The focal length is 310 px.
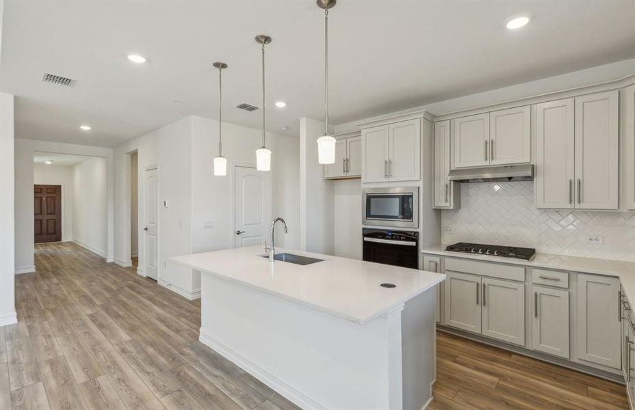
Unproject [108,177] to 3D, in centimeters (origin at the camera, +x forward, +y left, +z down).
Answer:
(720, 486, -64)

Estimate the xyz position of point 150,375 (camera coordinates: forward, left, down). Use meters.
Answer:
(2.61, 1.41, 1.44)

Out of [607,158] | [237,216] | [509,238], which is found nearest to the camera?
[607,158]

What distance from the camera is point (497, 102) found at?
316 cm

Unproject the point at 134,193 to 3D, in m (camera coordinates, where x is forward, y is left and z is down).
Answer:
(7.90, 4.66, -0.30)

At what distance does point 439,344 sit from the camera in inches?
125

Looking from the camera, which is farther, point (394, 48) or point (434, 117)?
point (434, 117)

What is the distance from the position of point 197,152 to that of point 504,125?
3.97 meters

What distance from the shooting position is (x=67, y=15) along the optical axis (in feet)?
6.80

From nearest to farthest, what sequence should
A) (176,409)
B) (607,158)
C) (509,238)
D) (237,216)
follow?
(176,409), (607,158), (509,238), (237,216)

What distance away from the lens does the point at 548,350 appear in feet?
9.07

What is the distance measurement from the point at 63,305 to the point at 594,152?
21.3 ft

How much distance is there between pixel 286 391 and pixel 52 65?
349 centimetres

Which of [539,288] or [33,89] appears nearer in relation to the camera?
[539,288]

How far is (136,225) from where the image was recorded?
26.7 ft

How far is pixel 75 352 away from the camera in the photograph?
3004mm

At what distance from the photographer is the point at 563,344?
2691 mm

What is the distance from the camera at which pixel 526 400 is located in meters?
2.29

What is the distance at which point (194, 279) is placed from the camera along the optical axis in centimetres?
462

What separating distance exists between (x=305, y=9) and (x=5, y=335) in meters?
4.46

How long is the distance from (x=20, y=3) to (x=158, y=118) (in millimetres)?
2842

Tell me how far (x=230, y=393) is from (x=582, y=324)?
2933 mm

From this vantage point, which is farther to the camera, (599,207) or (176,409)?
(599,207)
